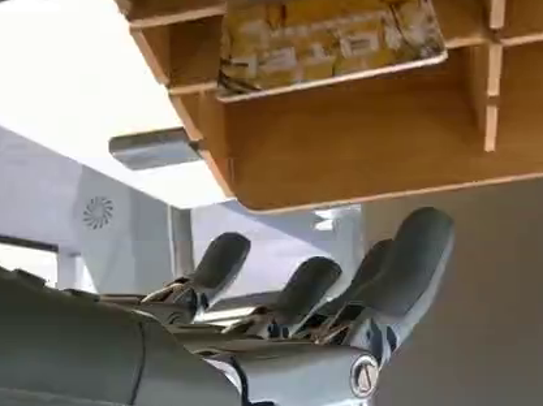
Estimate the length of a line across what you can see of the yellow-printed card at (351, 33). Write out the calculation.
Physical size ≈ 5.4 cm
Opposite edges: (220, 55), (436, 19)
Size in pixels = √((436 − 220)² + (55 − 19)²) = 219 px
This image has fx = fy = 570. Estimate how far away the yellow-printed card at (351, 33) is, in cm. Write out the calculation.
Distance = focal length × physical size / size in pixels = 570 × 5.4 / 219 = 14.1 cm
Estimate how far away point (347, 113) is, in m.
0.22
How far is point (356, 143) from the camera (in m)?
0.22
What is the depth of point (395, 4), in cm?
14.3
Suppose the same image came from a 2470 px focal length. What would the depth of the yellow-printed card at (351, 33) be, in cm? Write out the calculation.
Distance = focal length × physical size / size in pixels = 2470 × 5.4 / 219 = 60.9 cm
